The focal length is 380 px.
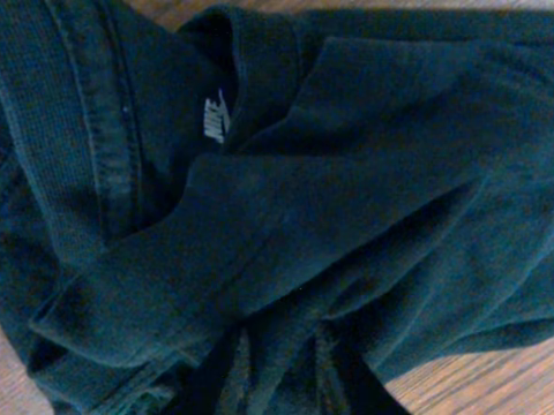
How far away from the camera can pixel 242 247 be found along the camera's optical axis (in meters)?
0.089

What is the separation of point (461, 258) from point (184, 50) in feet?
0.309

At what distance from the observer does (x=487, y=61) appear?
101 millimetres

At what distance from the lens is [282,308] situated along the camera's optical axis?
93 millimetres

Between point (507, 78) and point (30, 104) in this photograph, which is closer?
point (30, 104)

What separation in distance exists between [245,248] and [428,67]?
0.220 ft

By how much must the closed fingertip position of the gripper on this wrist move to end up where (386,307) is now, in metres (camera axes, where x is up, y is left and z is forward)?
(0.006, -0.029, 0.008)

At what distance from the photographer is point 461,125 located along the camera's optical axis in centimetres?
9.7

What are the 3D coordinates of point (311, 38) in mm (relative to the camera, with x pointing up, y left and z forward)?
(43, -9, 96)

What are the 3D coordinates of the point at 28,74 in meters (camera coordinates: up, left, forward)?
(0.027, 0.051, 0.077)

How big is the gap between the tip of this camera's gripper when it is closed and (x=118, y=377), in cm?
4.7

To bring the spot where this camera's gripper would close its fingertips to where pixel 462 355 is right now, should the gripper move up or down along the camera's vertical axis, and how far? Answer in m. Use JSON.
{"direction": "down", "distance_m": 0.026}

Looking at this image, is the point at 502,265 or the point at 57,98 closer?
the point at 57,98

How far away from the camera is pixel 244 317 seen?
9.0 cm

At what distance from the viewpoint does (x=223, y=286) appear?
8.8 cm

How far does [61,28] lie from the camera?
0.077m

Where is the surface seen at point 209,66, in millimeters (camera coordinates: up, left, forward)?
(35, 17, 94)

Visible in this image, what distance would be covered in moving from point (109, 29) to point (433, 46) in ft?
0.260

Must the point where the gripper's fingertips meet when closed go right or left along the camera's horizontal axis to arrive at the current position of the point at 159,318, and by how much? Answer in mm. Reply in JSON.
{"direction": "left", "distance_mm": 28}

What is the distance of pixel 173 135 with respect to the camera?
0.308 feet

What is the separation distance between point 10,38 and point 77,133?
0.021 metres

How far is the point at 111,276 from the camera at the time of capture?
87 millimetres

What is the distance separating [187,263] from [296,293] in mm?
27
